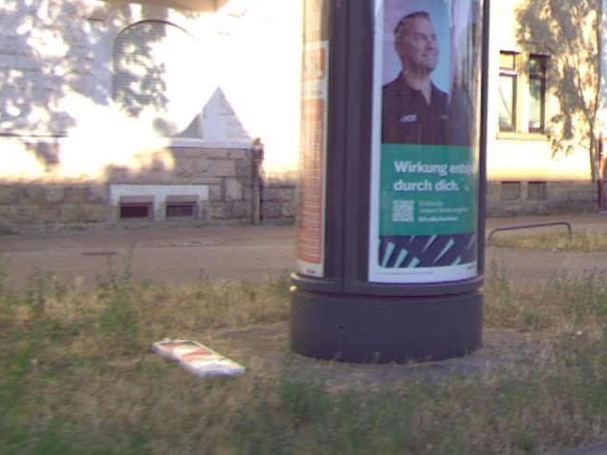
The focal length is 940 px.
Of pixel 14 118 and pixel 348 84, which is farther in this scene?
pixel 14 118

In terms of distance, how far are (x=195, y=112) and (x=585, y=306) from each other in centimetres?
1100

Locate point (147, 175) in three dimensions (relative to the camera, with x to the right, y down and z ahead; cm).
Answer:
(-263, -88, 1713)

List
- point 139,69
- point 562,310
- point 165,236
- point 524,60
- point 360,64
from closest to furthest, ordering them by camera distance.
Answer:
point 360,64
point 562,310
point 165,236
point 139,69
point 524,60

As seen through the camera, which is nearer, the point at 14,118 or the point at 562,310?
the point at 562,310

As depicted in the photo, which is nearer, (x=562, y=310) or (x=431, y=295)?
(x=431, y=295)

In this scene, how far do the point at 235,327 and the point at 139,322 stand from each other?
767 mm

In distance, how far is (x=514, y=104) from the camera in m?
21.1

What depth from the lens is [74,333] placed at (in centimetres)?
755

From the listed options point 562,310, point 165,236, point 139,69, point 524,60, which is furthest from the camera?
point 524,60

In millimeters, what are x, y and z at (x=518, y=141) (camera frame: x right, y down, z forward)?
(4915, -1871, 20917)

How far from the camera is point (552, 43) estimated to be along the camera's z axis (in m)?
21.2

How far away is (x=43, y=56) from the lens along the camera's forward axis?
53.6ft

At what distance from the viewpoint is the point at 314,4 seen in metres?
7.05

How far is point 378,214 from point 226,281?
11.6ft

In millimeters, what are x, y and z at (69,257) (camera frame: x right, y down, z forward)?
(-2975, 357, 13151)

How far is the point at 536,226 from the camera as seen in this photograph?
1791 centimetres

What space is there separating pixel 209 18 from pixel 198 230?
3.81 m

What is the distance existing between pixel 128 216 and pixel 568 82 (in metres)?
10.3

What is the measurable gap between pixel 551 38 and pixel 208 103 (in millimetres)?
8533

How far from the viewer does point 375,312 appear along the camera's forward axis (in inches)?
265

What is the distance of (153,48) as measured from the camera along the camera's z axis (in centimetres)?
1733

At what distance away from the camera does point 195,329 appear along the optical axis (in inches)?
315
